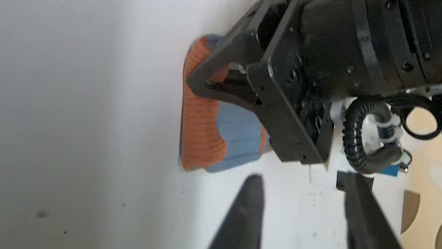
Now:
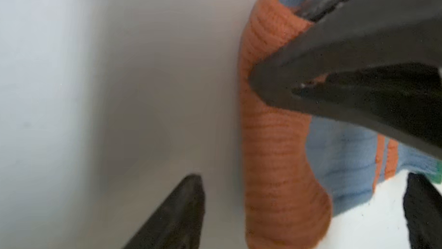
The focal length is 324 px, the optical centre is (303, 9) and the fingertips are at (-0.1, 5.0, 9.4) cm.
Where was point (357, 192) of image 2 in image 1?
[251, 149]
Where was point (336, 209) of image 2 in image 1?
[237, 156]
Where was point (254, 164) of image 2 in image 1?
[188, 122]
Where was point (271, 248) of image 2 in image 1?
[192, 161]
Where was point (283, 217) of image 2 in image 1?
[198, 146]
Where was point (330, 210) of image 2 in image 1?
[225, 148]
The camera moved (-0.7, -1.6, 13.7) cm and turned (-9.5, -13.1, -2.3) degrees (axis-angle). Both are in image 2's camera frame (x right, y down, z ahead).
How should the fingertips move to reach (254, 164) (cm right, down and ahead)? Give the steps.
In image 1: (188, 122)
Lens distortion: small
Without the rotation = (188, 122) rotated by (9.5, 13.1, 2.3) degrees = (266, 57)
Shift in y = 57 - 164 = -107 px
Pixels from centre = 57 - 9 = 48 px
Depth = (focal length * move down - pixels from centre * move ahead) / shift = (324 * (-1.6) - 48 * 13.7) / (-107) = (-518.4 - 657.6) / (-107) = -1176 / (-107) = 11.0 cm
Right of the camera ≈ -1.7 cm
Down from the camera ≈ 5.0 cm
From the fingertips = (right, down, depth) - fingertips = (-1.7, 5.0, 11.0) - (-0.1, 5.0, 9.4) = (-1.6, 0.0, 1.6) cm
Between the fingers? maybe
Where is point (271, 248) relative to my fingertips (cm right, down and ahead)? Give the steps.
In image 1: (192, 161)
Lens distortion: small
Without the rotation = (192, 161) rotated by (9.5, 13.1, 2.3) degrees = (270, 91)
Shift in y = 91 - 248 = -157 px
Pixels from centre = 91 - 9 = 82 px
Depth = (focal length * move down - pixels from centre * move ahead) / shift = (324 * (-1.6) - 82 * 13.7) / (-157) = (-518.4 - 1123.4) / (-157) = -1641.8 / (-157) = 10.5 cm
Right of the camera ≈ -1.0 cm
Down from the camera ≈ 7.3 cm
From the fingertips = (right, down, depth) - fingertips = (-1.0, 7.3, 10.5) - (-0.1, 5.0, 9.4) = (-0.9, 2.3, 1.1) cm
Between the fingers? no
